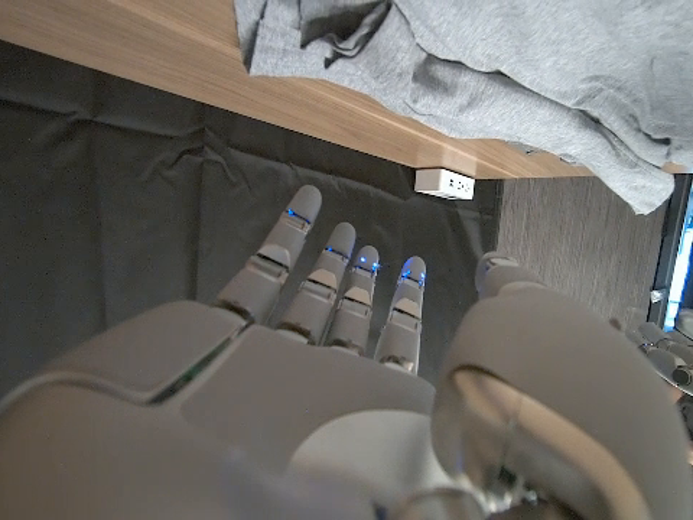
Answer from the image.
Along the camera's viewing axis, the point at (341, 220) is 58.0 centimeters out.
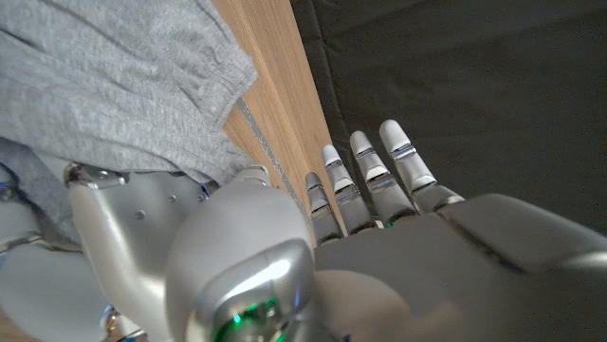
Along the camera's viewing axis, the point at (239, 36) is 32.6 centimeters out.
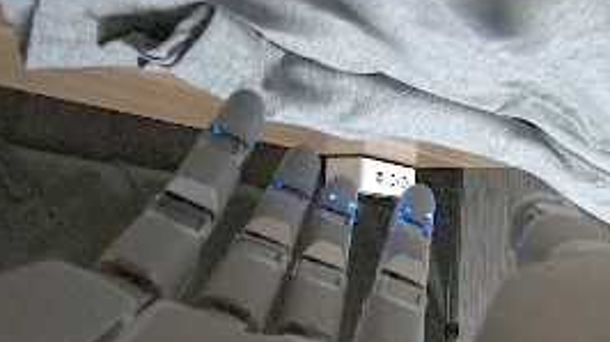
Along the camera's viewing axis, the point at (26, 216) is 46.5 centimeters out.
